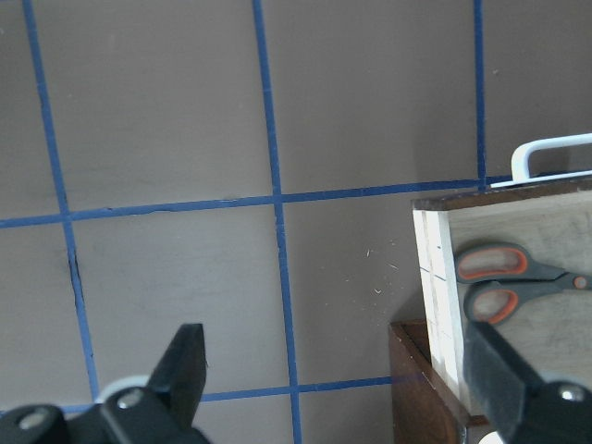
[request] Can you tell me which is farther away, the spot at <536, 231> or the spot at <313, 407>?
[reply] the spot at <313, 407>
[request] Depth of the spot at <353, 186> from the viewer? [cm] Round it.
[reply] About 50 centimeters.
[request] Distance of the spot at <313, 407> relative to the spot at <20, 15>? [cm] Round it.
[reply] About 55 centimeters, straight-line.
